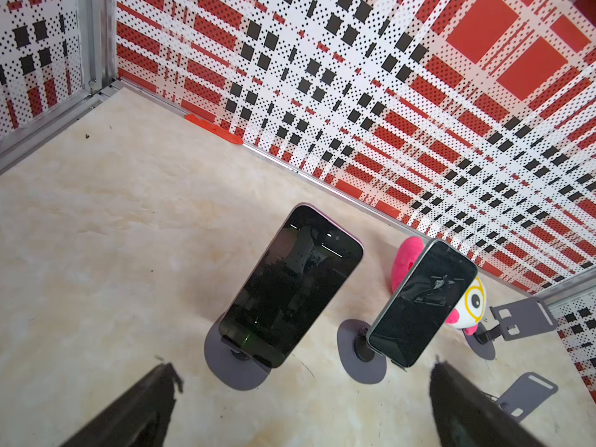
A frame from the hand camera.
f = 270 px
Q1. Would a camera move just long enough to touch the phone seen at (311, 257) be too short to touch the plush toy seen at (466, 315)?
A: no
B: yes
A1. B: yes

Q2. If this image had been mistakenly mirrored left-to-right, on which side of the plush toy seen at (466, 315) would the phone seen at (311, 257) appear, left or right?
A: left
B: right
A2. B: right

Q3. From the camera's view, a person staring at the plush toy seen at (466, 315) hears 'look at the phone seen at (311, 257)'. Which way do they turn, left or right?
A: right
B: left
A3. B: left

